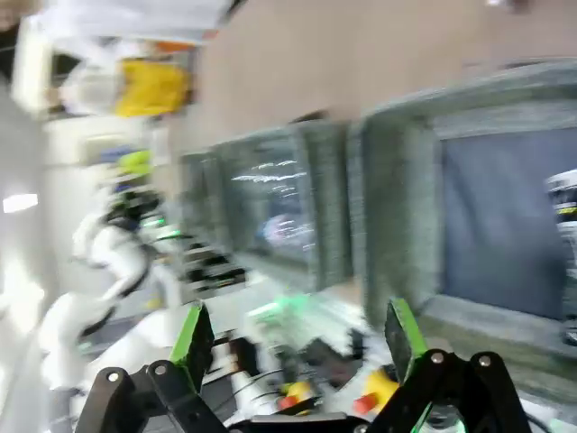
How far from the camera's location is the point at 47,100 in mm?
1794

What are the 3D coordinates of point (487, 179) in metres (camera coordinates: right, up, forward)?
(0.182, 0.041, 0.260)

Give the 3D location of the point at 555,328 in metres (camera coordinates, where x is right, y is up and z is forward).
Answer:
(0.232, -0.092, 0.205)

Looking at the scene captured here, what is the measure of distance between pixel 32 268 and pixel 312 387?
4410mm

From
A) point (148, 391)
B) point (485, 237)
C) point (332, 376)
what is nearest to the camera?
point (148, 391)

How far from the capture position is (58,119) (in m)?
4.59

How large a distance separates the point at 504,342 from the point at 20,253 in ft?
14.96

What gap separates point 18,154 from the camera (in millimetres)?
3331

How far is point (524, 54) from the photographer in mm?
203

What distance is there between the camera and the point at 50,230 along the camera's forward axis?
4.64 meters

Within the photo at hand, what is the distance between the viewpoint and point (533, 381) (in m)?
0.18

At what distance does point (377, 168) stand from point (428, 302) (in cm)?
15.7

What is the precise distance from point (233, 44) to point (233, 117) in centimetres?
18.9

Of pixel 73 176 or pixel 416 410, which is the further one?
pixel 73 176

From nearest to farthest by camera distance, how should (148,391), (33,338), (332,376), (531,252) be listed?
(148,391) < (531,252) < (332,376) < (33,338)

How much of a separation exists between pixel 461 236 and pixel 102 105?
7.907ft

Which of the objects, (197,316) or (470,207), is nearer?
(197,316)

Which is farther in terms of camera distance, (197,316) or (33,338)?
(33,338)

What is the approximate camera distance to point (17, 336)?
2.45m

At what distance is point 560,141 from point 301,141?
0.867 feet

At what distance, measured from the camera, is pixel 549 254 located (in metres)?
0.21

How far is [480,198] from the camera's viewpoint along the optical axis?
0.27 m

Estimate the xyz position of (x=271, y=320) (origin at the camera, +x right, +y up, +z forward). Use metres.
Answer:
(-0.051, -0.291, 0.947)
